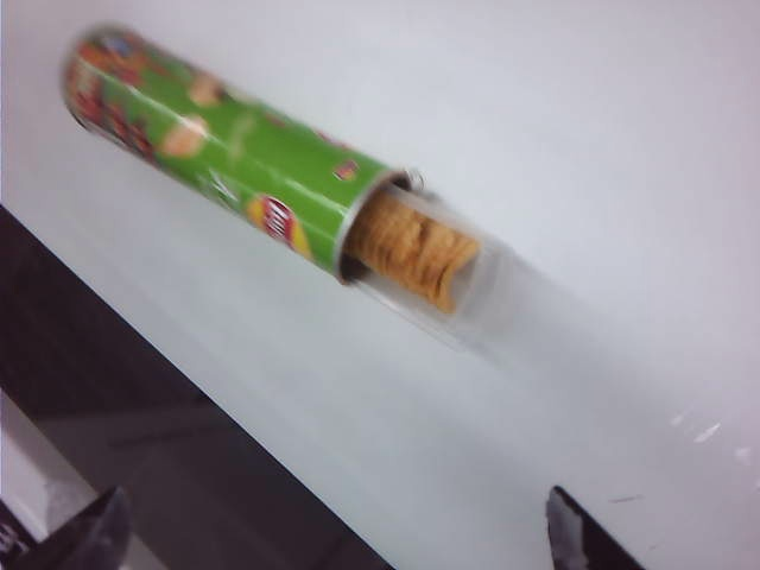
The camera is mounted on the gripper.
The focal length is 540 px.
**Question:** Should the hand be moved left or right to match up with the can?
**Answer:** Left

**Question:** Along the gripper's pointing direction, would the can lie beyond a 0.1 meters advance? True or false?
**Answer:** True

